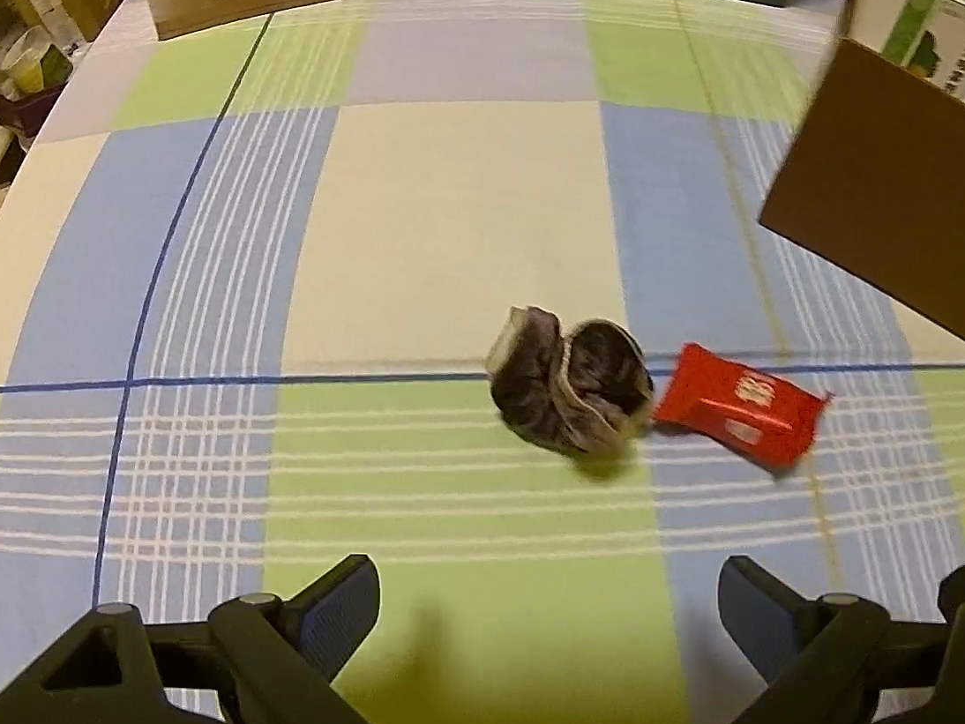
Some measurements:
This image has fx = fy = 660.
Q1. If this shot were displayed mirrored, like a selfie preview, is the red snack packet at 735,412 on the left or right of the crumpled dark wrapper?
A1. Left.

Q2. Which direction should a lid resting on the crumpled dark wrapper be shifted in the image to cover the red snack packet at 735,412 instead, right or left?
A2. Right.

